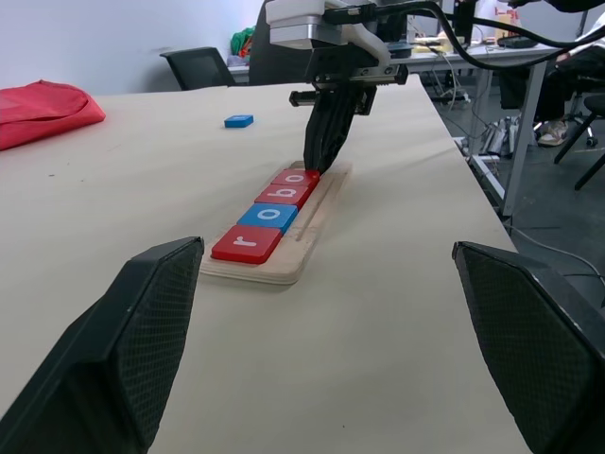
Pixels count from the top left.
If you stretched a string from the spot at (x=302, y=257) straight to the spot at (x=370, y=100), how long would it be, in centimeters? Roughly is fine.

18 cm

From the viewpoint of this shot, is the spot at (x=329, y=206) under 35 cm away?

Yes

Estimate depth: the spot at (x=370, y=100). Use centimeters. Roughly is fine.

31 cm

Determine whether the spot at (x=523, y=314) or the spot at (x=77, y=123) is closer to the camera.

The spot at (x=523, y=314)

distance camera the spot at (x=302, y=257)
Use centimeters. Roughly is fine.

19 cm

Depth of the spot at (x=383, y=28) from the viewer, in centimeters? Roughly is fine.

28 cm

